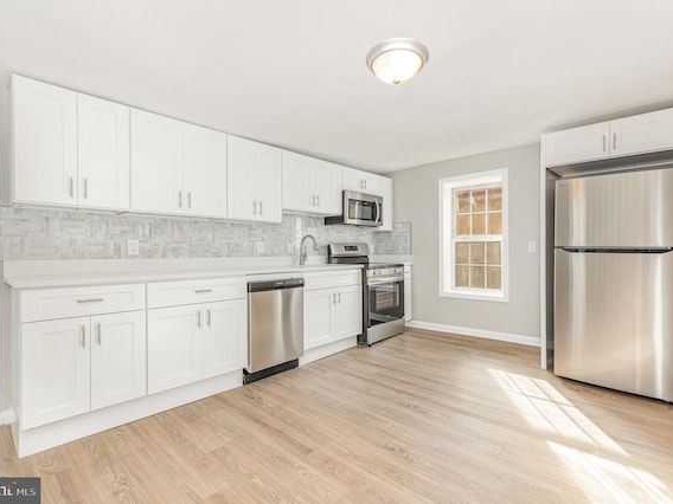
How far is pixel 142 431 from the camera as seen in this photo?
2.20m

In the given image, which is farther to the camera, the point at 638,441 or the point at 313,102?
the point at 313,102

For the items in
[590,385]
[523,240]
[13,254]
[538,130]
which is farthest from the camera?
[523,240]

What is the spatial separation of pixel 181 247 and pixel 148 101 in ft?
4.04

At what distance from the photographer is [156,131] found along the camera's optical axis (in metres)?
2.75

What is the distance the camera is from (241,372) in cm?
294

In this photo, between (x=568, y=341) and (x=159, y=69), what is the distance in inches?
146

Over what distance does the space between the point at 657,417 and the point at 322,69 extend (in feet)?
10.5

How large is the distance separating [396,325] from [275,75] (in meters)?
3.33

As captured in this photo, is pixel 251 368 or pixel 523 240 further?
pixel 523 240

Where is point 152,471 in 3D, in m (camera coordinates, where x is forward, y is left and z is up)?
(1.79, 0.95, -1.14)

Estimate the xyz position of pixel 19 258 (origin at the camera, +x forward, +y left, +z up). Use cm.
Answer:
(237, 217, -4)

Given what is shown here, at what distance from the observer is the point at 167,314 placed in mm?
2456

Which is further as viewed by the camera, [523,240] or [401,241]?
[401,241]

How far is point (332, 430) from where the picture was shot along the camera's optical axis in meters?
2.18

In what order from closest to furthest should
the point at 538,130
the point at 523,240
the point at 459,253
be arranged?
1. the point at 538,130
2. the point at 523,240
3. the point at 459,253

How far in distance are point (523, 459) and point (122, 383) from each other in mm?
2440

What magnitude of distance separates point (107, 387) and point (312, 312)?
1805mm

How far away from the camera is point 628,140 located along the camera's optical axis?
2.82 meters

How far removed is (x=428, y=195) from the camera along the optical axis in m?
4.82

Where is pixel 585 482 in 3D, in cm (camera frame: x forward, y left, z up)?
(168, -122, -112)

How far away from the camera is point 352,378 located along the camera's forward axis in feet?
10.1

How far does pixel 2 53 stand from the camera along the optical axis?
2.00 m
